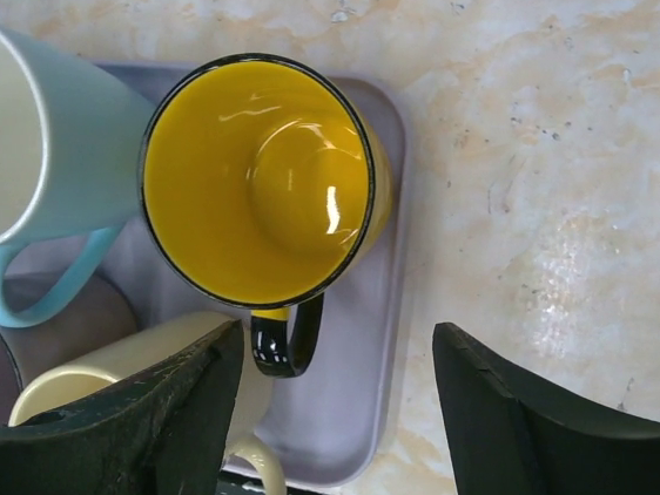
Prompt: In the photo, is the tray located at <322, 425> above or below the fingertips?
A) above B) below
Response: B)

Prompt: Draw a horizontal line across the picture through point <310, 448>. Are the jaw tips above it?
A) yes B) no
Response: A)

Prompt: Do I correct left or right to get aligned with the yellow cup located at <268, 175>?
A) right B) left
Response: B)

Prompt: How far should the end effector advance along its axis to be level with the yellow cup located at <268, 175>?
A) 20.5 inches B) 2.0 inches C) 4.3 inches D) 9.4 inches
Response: C)

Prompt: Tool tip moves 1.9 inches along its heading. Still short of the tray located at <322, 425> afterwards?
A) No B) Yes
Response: A)

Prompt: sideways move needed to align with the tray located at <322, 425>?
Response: Left: 0.5 inches.

